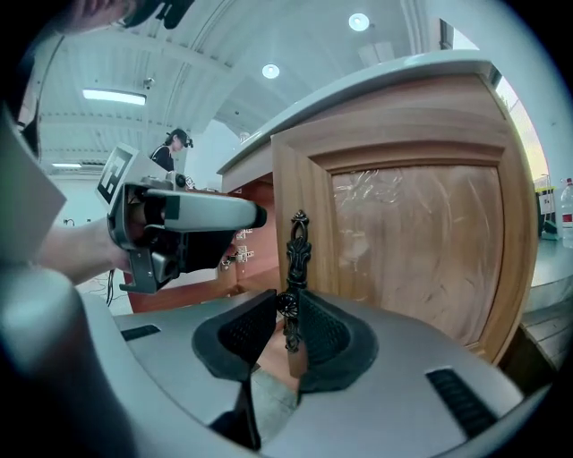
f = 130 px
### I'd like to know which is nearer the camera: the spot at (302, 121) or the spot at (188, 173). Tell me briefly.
That would be the spot at (302, 121).

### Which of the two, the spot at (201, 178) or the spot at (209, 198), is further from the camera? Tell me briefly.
It would be the spot at (201, 178).

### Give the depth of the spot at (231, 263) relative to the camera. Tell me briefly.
Maybe 36.7 centimeters.

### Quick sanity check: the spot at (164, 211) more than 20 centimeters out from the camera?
no

